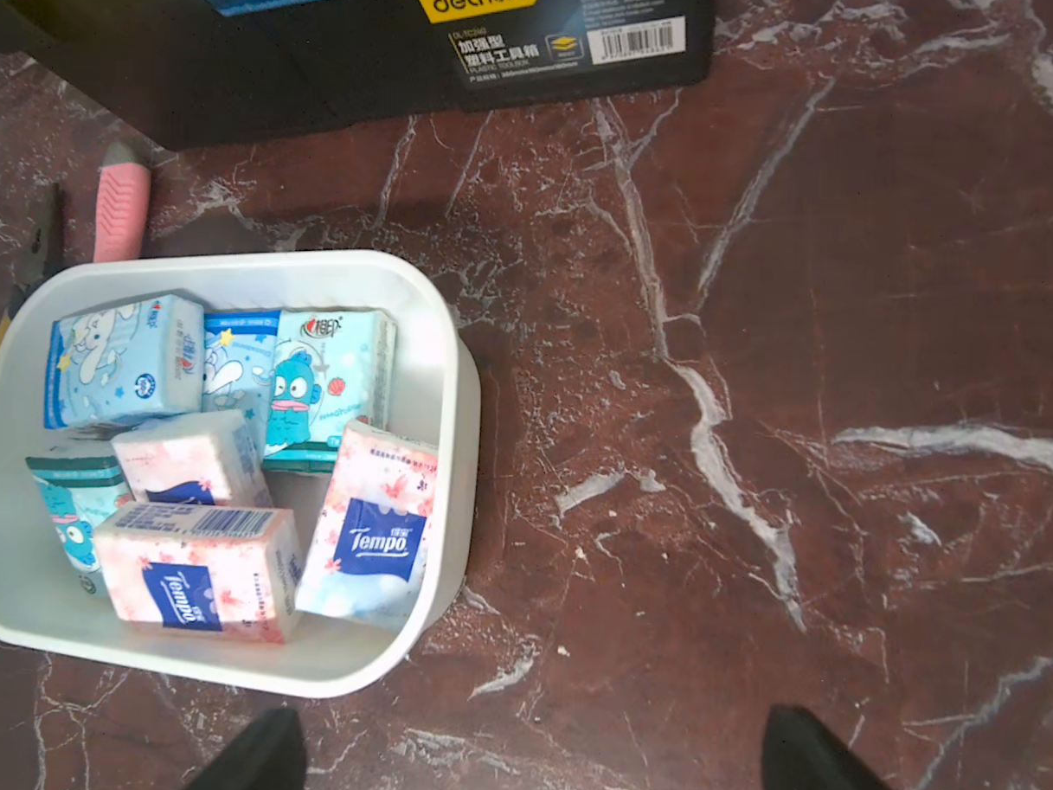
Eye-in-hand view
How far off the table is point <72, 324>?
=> It's 6 centimeters up.
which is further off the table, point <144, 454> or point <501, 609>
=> It's point <144, 454>.
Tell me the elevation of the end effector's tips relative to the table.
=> I'd estimate 17 centimeters.
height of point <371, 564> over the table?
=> Its height is 4 centimeters.
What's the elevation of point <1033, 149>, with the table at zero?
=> Its height is 0 centimeters.
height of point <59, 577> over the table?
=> Its height is 3 centimeters.
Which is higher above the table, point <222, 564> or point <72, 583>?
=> It's point <222, 564>.
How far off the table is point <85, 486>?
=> It's 6 centimeters up.
